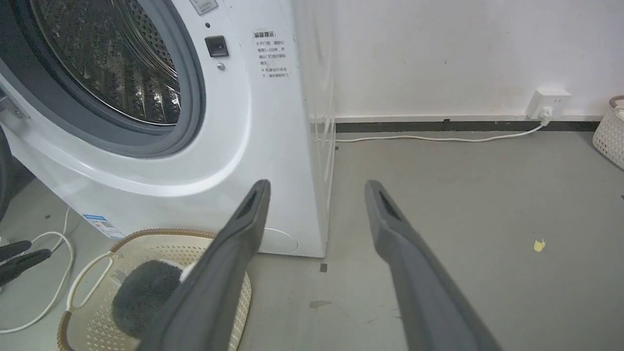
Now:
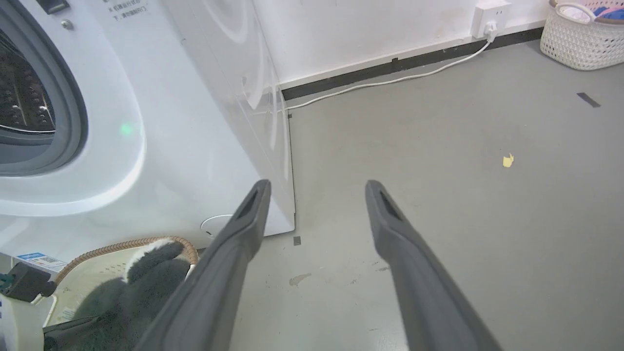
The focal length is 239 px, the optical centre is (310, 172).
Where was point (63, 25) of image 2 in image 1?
[218, 66]
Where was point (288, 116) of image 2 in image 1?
[336, 148]
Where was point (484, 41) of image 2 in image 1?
[538, 123]
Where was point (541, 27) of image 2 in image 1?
[597, 122]
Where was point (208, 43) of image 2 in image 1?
[313, 98]
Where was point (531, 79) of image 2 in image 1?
[577, 170]
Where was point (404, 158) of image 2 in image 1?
[439, 216]
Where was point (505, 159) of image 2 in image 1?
[536, 243]
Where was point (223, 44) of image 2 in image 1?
[318, 95]
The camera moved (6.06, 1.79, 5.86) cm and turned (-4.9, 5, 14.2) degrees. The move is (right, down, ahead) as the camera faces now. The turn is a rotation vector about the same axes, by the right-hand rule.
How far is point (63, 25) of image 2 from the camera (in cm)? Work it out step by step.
Same point in image 1: (218, 66)
Lens distortion: too large to triangulate
Depth by eye ≈ 20.3 cm
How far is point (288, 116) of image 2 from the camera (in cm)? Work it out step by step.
Same point in image 1: (336, 148)
Lens distortion: small
Corrected for the turn = (336, 148) rotated by (4.9, -5, -14.2) degrees = (306, 124)
Disparity in x = 306 - 288 = 18 px
Pixels from centre = 306 - 310 = -4 px
Depth = (focal length · move right - pixels from centre · move ahead) / disparity = (239 · 6.06 - (-4) · 5.86) / 18 = (1448.34 - (-23.44)) / 18 = 1471.78 / 18 = 81.8 cm
